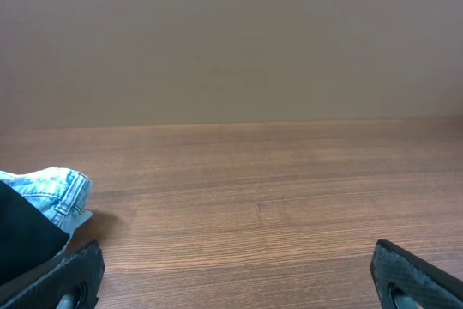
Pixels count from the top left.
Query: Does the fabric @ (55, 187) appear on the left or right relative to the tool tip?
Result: Left, I think.
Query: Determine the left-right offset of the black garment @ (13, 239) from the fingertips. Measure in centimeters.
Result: For the black garment @ (13, 239): 18.0 cm left.
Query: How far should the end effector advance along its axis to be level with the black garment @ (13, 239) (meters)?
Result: Roughly 0.097 m.
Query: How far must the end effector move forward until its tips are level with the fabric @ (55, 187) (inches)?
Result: Around 7.0 in forward.
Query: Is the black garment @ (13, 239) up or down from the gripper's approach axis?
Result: Move down.
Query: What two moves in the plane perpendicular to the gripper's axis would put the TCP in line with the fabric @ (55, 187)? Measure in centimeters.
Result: The gripper should go 19.6 cm left and 8.8 cm down.
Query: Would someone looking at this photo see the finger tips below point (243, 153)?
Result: Yes.
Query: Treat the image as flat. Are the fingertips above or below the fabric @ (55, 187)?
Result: In the image, the fingertips are below the fabric @ (55, 187).
